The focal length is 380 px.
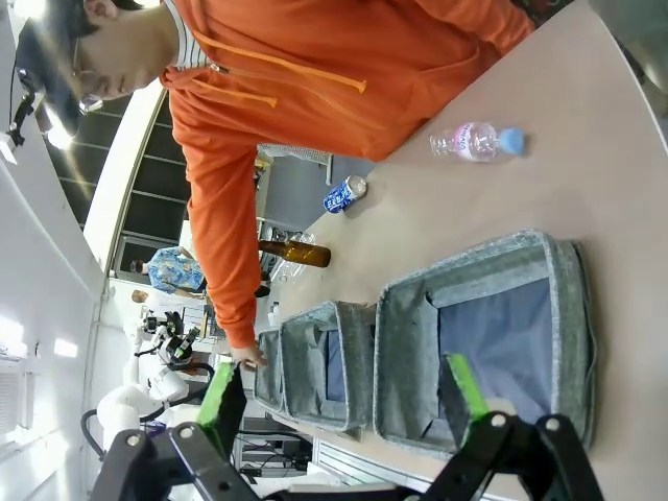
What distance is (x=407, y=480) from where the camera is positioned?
2.292 ft

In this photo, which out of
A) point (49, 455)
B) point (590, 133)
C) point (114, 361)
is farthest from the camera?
point (114, 361)

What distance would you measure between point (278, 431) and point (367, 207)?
2213 millimetres

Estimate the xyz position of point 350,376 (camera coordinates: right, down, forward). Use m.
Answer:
(0.024, 0.188, 0.569)

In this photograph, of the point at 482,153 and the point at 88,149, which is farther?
the point at 88,149

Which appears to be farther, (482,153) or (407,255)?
(407,255)

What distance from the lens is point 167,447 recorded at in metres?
0.092

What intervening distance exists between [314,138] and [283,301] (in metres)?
0.718

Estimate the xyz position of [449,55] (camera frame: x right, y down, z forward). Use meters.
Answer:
(0.176, -0.309, 0.504)

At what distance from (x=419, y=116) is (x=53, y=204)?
3723 mm

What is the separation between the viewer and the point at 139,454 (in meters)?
0.081

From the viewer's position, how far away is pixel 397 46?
1.584 feet

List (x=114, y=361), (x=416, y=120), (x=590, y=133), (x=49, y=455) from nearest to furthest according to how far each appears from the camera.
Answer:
(x=590, y=133)
(x=416, y=120)
(x=49, y=455)
(x=114, y=361)

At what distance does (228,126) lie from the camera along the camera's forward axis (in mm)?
594

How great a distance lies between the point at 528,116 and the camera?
1.389 feet

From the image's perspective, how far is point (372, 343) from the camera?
0.602 m

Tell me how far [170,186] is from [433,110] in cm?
639.7

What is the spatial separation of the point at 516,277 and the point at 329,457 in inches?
34.76

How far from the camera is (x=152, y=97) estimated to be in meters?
5.930

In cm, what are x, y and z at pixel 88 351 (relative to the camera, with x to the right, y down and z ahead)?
(-361.3, 138.8, 456.2)

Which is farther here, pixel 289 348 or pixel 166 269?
pixel 166 269

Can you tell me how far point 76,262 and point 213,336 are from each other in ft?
9.157

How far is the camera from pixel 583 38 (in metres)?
0.335
